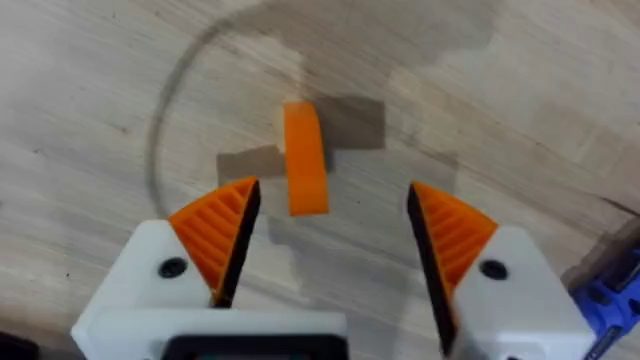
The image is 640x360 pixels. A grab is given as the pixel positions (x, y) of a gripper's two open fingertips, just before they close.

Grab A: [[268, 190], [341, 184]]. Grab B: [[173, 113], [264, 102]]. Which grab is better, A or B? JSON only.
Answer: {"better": "A", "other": "misses"}

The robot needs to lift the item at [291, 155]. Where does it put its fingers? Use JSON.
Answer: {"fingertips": [[265, 158], [341, 155]]}

